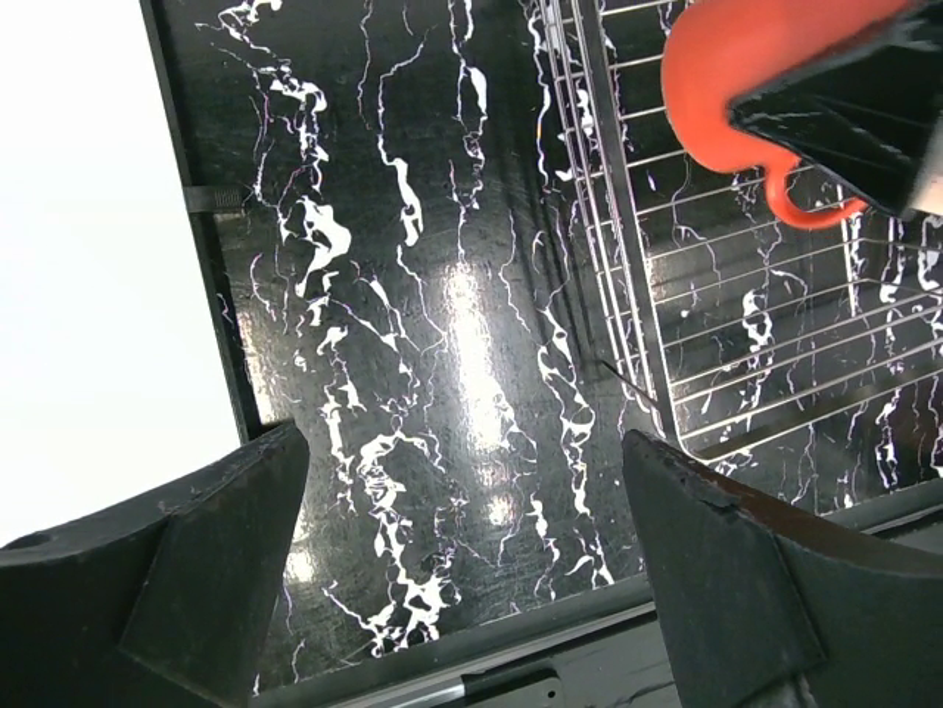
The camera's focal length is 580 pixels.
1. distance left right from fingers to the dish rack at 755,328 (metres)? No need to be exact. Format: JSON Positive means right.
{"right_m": 0.21}
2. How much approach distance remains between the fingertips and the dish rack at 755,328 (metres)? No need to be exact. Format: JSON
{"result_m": 0.22}
